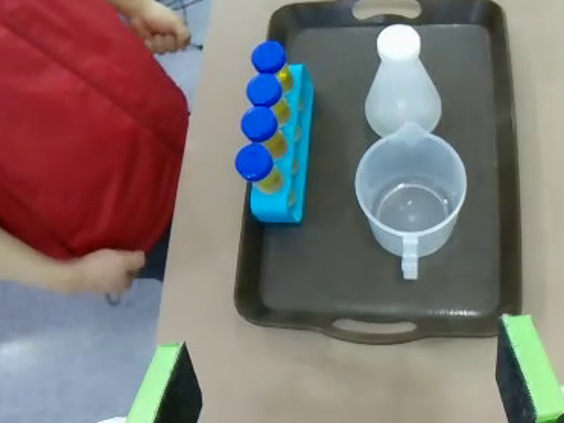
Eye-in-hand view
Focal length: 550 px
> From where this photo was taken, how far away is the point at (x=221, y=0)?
The point at (x=221, y=0) sits about 0.719 meters away.
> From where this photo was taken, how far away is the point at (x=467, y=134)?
The point at (x=467, y=134) sits about 0.579 meters away.
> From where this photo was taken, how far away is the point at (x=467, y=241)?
The point at (x=467, y=241) sits about 0.546 meters away.
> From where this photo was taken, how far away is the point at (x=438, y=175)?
The point at (x=438, y=175) sits about 0.529 meters away.
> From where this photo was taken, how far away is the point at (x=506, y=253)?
The point at (x=506, y=253) sits about 0.524 meters away.
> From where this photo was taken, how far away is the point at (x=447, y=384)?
The point at (x=447, y=384) sits about 0.514 meters away.
